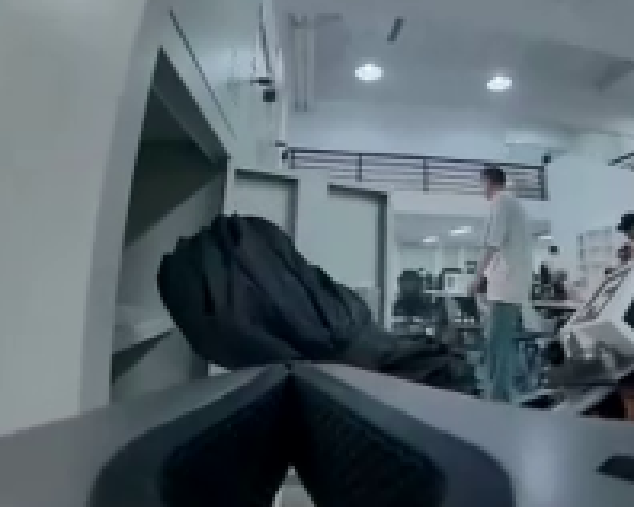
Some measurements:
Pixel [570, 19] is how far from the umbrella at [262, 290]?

254.7 centimeters

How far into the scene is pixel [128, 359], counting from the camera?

44.4 centimeters from the camera.

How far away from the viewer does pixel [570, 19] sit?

That's 162.1 centimeters.

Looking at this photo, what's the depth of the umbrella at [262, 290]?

Its depth is about 23.8 centimeters.

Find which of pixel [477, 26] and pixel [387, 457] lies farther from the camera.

Pixel [477, 26] is further away.

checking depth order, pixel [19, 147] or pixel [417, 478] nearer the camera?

The nearer one is pixel [417, 478].

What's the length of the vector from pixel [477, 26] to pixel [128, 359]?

It's about 225.4 centimeters.

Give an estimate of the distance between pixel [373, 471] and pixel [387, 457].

Roughly 0.8 centimeters in a straight line.

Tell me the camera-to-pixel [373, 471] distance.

Somewhere near 7.6 centimeters.

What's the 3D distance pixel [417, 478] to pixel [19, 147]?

It's about 22.7 centimeters.

